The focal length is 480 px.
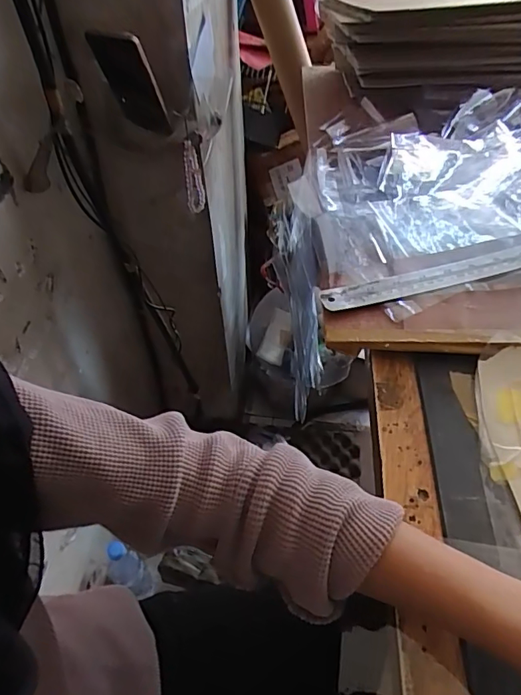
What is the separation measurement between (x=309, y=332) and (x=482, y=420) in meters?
0.190

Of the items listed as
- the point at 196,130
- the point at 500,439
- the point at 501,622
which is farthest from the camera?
the point at 196,130

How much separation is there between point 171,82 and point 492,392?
603 millimetres

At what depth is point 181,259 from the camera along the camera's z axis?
3.101 ft

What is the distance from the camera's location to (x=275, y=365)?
4.165 ft

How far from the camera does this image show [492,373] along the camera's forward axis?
1.262ft

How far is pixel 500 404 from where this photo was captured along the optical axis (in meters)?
0.366

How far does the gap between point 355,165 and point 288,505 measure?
447mm

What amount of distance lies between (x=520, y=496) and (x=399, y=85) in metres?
0.635

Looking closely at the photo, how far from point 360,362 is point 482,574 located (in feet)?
3.513

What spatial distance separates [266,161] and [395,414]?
1090 millimetres

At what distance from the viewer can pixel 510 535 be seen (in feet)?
0.999

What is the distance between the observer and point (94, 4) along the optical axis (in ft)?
2.028

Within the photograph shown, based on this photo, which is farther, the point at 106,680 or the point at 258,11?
the point at 258,11

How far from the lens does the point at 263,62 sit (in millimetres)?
1090

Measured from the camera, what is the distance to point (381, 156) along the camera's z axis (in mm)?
613

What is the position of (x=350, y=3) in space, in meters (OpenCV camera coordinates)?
(0.135, -0.515, 0.723)

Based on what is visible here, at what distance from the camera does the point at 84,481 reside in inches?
9.88

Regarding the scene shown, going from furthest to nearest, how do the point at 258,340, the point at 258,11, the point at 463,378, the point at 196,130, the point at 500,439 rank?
1. the point at 258,340
2. the point at 258,11
3. the point at 196,130
4. the point at 463,378
5. the point at 500,439

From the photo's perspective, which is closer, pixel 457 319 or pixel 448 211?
pixel 457 319

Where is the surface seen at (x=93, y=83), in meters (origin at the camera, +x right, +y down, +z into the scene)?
(-0.239, -0.378, 0.690)

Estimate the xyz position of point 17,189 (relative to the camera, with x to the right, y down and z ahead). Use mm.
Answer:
(-319, -207, 633)

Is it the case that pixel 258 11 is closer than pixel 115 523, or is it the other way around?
pixel 115 523
